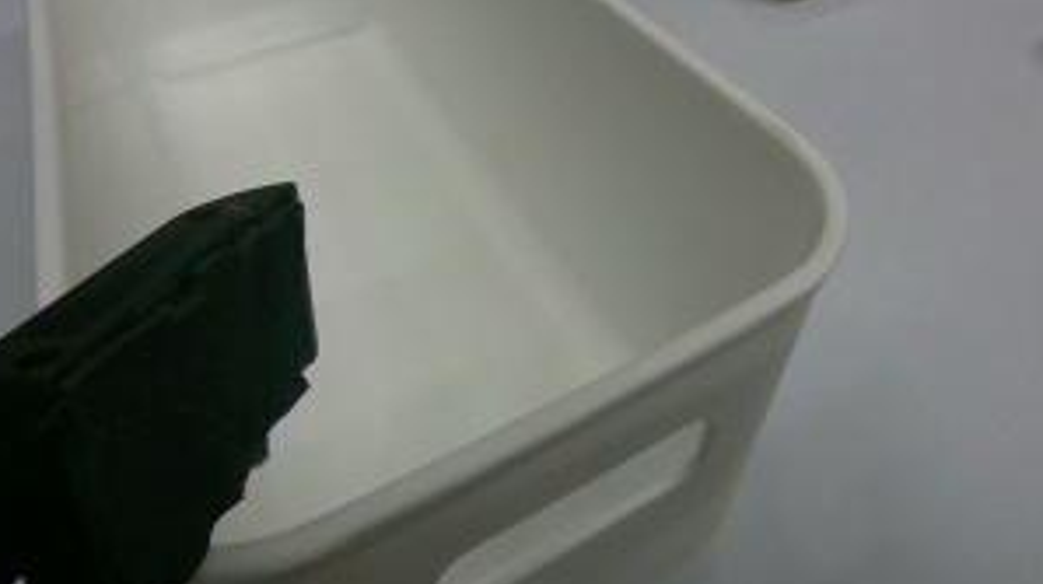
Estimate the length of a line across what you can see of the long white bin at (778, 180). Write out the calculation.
True size ~ 10.7 cm
Edge pixels: (37, 217), (815, 154)
Size in the image = sqrt((815 - 37)**2 + (217 - 154)**2) = 781 px
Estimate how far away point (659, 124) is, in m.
0.14
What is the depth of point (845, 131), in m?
0.27
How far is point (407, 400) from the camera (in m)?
0.19
